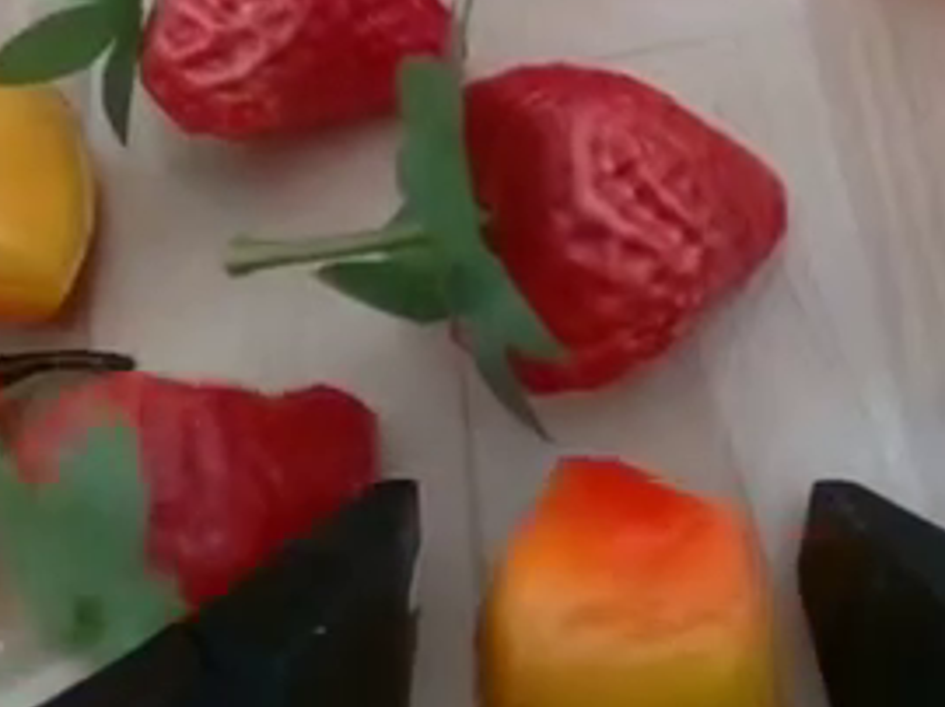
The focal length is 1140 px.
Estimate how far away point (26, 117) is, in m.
0.12
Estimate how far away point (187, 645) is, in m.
0.07
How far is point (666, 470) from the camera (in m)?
0.12
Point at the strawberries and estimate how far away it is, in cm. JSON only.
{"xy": [579, 222], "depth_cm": 9.7}
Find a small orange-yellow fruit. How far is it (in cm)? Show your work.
Pixel: (631, 652)
Edge pixels: (481, 661), (778, 661)
Size in pixels = 778 - 481 = 297 px
Actual size ~ 2.4 cm
Distance from the camera = focal length * actual size / size in pixels = 1140 * 2.4 / 297 = 9.2 cm
